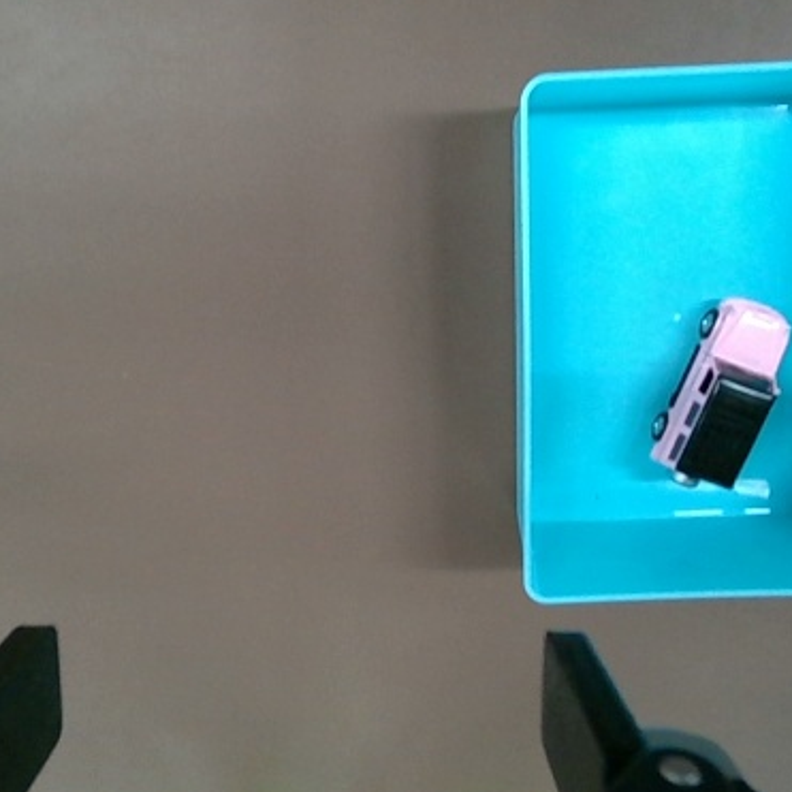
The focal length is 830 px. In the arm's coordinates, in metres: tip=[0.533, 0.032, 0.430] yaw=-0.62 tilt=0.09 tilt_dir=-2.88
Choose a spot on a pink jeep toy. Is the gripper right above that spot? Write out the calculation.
Pink jeep toy: at (707, 430)
Spot straight below the gripper: (375, 324)
Gap right in the picture: about 0.221 m
Gap up in the picture: about -0.065 m
Picture right, in the arm's axes = (cos(yaw), sin(yaw)) = (cos(-0.62), sin(-0.62)) = (0.814, -0.581)
Picture up, in the arm's axes = (-sin(yaw), cos(yaw)) = (0.581, 0.814)
Move = gap right * picture right + gap up * picture up = 0.221 * (0.814, -0.581) + (-0.065) * (0.581, 0.814) = (0.142, -0.181) m
New position = tip + move = (0.533, 0.032) + (0.142, -0.181) = (0.675, -0.149) m
Length of the move = sqrt(0.142^2 + (-0.181)^2) = 0.230 m
Lined up (within 0.02 m)? 0.230 >= 0.02, so no
